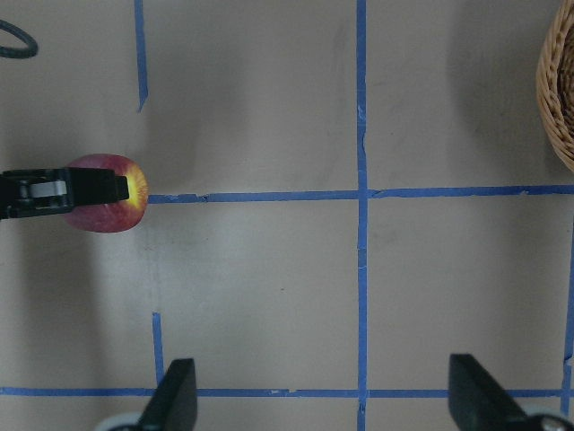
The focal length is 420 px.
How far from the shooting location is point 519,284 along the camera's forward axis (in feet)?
1.536

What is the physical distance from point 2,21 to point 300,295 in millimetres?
455

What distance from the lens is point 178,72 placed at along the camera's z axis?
0.459m

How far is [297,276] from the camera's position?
1.580ft

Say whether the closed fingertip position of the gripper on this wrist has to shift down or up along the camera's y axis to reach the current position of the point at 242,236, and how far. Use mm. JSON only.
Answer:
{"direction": "up", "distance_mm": 33}

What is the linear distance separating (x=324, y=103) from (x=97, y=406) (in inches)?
18.07

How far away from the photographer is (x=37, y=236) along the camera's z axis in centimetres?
49.4

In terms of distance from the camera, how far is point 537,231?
459 millimetres

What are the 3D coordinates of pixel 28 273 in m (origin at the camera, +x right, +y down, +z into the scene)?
(-0.314, 0.070, 0.501)

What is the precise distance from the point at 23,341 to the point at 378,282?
0.440m

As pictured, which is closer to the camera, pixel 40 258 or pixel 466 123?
pixel 466 123

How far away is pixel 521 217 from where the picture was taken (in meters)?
0.458

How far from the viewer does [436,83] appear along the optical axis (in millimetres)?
445

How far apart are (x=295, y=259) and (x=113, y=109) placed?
0.872ft

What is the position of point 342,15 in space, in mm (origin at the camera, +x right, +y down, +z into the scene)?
(56, -211, 441)

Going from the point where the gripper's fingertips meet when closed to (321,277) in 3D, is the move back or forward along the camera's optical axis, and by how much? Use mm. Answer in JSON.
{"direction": "forward", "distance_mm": 320}

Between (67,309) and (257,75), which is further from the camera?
(67,309)

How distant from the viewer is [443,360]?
485 mm

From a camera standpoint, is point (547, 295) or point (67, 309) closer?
point (547, 295)

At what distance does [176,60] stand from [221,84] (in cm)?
5.6

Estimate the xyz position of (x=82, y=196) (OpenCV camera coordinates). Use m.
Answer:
(-0.152, -0.014, 0.307)

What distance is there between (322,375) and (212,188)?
0.256 meters

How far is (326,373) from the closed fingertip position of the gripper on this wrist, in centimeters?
36.1

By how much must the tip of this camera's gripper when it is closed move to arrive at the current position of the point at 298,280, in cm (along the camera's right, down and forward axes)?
(-0.1, 1.8, 32.2)

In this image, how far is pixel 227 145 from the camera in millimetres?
467
